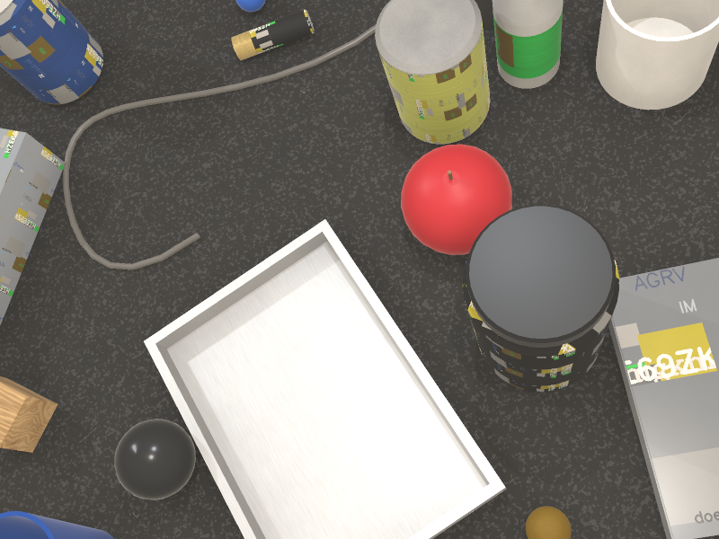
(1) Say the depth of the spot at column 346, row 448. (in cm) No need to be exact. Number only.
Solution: 56
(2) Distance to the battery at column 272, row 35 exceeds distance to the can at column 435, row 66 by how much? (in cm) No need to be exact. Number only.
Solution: 15
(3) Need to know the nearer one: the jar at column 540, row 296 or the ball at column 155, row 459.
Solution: jar
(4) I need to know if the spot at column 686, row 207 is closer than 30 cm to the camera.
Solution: no
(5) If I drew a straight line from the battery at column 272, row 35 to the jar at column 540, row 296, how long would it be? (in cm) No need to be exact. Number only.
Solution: 37
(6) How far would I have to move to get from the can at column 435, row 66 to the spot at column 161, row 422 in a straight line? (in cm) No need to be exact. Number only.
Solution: 31
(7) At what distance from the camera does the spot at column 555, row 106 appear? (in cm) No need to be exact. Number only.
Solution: 61
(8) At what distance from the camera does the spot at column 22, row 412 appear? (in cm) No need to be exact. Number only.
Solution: 58
